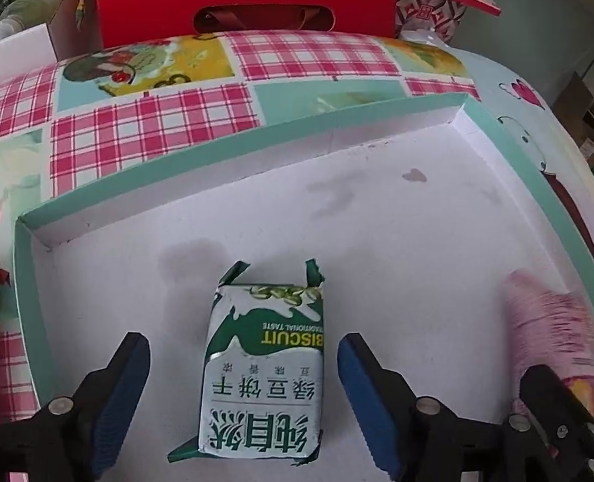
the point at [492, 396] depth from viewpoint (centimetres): 14.3
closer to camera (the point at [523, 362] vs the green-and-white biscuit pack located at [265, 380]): green-and-white biscuit pack located at [265, 380]
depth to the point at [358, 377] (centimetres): 9.5
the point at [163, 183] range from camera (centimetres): 14.8
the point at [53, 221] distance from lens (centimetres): 12.6
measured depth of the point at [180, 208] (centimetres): 15.8
